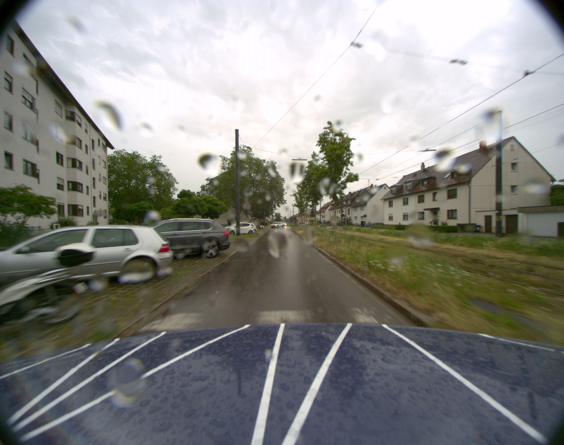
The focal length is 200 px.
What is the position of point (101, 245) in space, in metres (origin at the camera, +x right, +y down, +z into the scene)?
(-4.15, 0.47, 4.53)

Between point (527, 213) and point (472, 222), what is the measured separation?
640 centimetres

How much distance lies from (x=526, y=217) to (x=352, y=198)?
46974mm

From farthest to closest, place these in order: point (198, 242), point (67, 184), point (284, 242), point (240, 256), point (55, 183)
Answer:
point (67, 184)
point (55, 183)
point (284, 242)
point (240, 256)
point (198, 242)

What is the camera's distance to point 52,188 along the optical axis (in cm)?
2024

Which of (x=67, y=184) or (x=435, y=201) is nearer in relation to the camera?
(x=67, y=184)

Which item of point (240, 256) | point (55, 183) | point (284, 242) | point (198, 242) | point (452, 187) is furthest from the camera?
point (452, 187)

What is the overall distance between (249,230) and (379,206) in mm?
41368

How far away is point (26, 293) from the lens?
8.65 feet

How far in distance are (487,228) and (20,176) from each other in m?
44.1

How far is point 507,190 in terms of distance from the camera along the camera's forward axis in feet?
78.8

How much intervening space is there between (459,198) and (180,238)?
3255 cm

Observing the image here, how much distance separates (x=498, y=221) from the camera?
705 inches

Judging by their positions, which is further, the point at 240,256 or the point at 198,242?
the point at 240,256

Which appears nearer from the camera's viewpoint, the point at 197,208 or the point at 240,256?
the point at 240,256

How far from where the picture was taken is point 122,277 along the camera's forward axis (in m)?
4.75

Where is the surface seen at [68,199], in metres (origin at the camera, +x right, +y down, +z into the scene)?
(-25.07, -2.95, 23.11)

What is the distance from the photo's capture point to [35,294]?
264cm

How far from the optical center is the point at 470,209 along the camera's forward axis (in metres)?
24.2

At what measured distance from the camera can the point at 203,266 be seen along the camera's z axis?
7479 mm

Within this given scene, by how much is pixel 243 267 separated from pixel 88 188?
32178 mm

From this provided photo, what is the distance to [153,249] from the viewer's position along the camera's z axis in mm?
5128

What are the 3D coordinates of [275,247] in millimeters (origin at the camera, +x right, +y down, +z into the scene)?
(-505, 1482, 12965)
